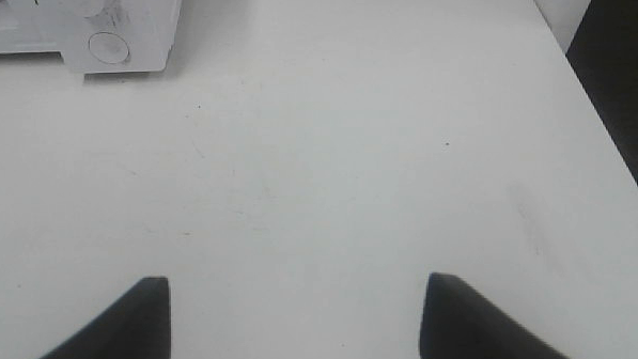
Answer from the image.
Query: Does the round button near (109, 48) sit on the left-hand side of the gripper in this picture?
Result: yes
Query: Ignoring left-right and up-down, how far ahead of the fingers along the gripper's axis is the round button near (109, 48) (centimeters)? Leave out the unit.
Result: 40.3
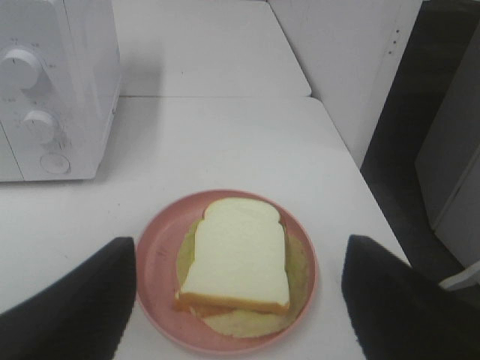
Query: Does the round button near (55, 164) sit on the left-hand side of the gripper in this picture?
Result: yes
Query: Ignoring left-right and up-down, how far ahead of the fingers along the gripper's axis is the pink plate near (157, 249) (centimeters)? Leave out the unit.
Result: 28.5
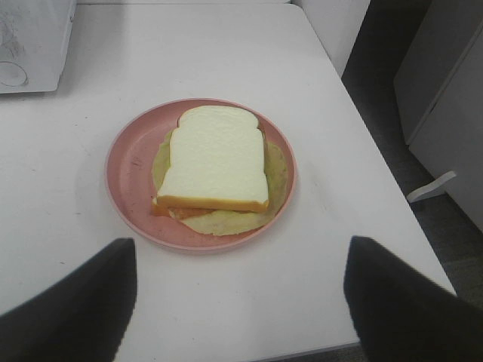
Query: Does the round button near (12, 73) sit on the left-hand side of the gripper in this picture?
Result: yes
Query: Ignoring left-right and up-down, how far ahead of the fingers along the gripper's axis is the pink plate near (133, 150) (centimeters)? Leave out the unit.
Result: 31.6
